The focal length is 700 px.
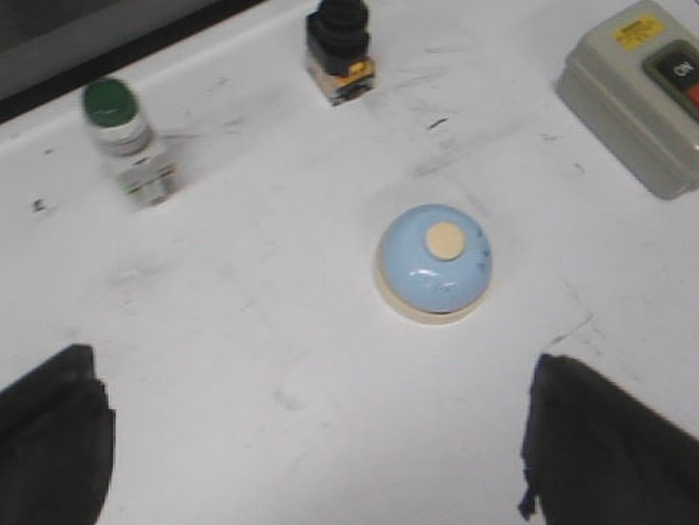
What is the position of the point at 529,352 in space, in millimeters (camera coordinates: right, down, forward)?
(94, 47, 373)

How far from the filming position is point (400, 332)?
372 millimetres

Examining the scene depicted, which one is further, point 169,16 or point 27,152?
point 169,16

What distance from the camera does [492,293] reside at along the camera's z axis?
38.4 cm

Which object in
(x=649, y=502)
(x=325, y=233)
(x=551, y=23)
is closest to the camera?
(x=649, y=502)

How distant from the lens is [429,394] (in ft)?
1.184

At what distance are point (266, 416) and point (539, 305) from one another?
15.7 cm

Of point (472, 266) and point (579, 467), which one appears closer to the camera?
point (579, 467)

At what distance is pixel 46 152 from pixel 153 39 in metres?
0.099

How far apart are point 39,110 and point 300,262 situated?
0.182 meters

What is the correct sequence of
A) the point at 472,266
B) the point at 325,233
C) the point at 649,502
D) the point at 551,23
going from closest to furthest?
the point at 649,502
the point at 472,266
the point at 325,233
the point at 551,23

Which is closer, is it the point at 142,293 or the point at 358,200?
the point at 142,293

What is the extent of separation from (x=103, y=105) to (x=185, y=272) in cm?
10.1

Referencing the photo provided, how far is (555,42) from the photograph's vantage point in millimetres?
454

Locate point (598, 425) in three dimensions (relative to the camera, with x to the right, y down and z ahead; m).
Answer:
(0.033, 0.022, 0.096)

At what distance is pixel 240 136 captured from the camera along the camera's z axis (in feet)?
1.348

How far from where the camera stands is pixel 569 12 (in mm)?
464

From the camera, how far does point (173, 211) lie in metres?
0.389

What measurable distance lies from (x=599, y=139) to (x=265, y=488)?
0.276 m

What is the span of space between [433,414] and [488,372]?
0.120ft

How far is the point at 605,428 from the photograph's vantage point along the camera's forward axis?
95mm

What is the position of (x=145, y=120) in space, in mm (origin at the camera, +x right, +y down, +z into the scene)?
(-99, -69, 337)

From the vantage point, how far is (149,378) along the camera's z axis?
1.161ft
